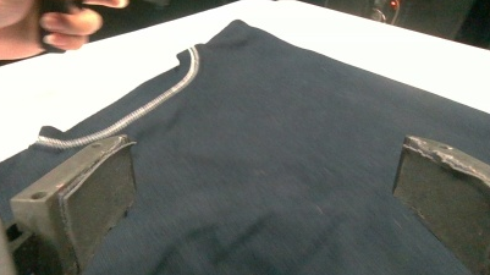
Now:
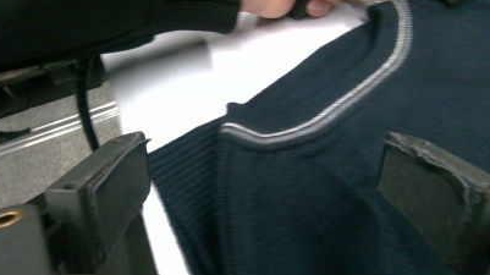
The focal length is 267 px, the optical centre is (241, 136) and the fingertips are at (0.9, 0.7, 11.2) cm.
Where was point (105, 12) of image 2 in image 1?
out of view
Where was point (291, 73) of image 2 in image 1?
[117, 103]
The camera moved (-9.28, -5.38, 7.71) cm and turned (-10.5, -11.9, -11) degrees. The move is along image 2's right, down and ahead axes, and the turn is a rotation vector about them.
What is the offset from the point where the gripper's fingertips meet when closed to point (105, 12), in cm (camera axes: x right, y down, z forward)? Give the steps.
In image 1: out of view, so can't triangulate
Depth by eye ≈ 15.9 cm
Right of the camera ≈ -8.2 cm
Down from the camera ≈ -7.5 cm
From the fingertips = (right, down, depth) − fingertips = (-8.2, -7.5, 15.9) − (0.9, 0.7, 11.2) = (-9.1, -8.2, 4.7) cm
Between the fingers? no
